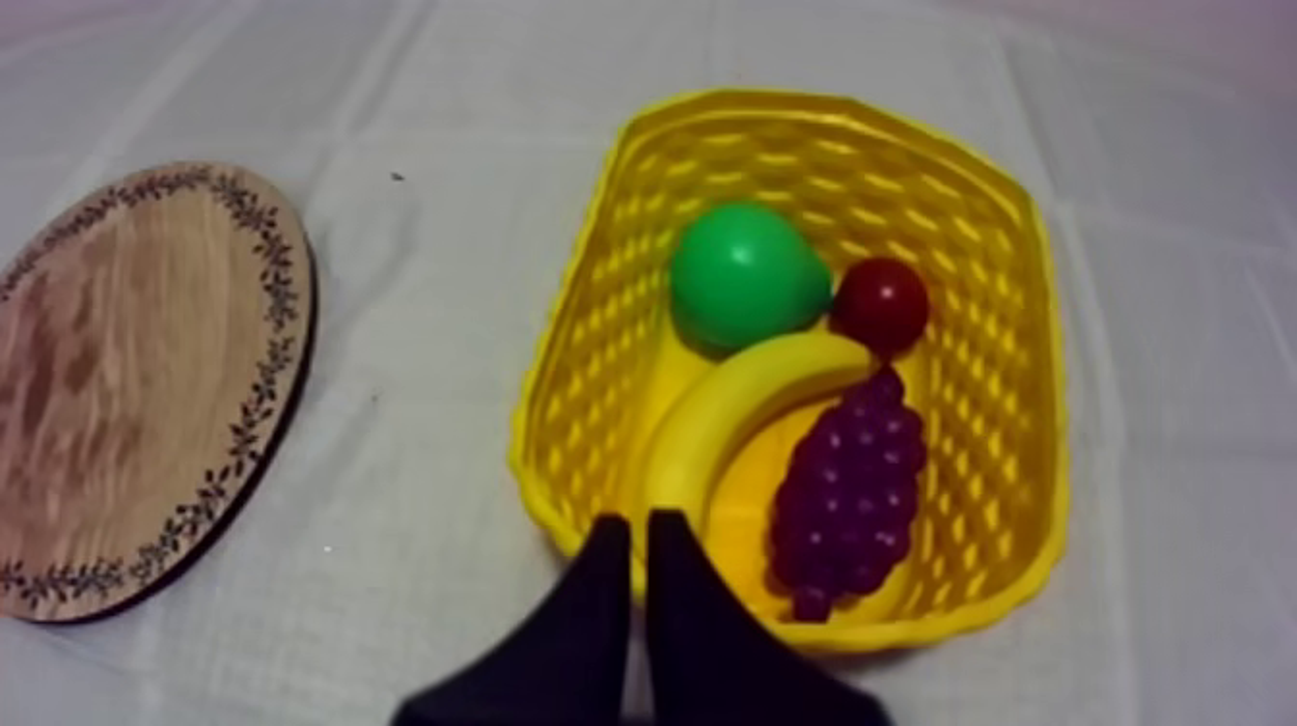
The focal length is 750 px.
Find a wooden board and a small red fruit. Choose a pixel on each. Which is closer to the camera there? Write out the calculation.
Wooden board: at (159, 286), depth ≈ 37.5 cm
Small red fruit: at (881, 304), depth ≈ 33.1 cm
Compare the depths: 33.1 < 37.5
Answer: small red fruit
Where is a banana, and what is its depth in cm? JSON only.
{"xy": [803, 363], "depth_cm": 32.2}
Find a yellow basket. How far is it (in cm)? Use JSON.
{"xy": [881, 188], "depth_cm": 32.9}
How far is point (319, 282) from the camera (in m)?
0.379
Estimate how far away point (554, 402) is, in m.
0.252
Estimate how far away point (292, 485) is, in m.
0.319
